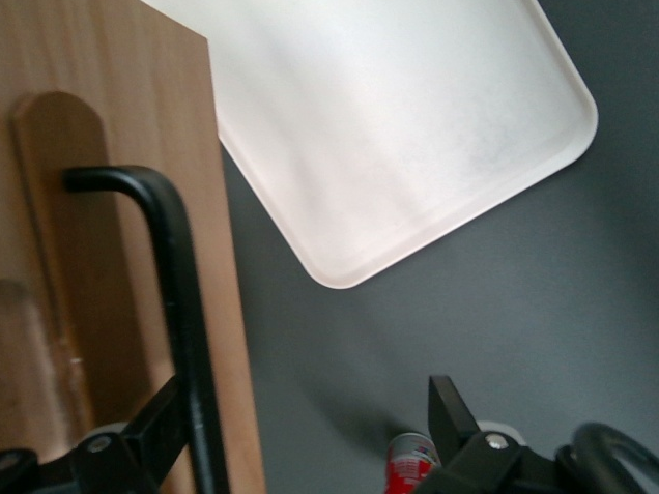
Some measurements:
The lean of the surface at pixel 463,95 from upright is 90 degrees.
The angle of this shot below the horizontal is 70 degrees.
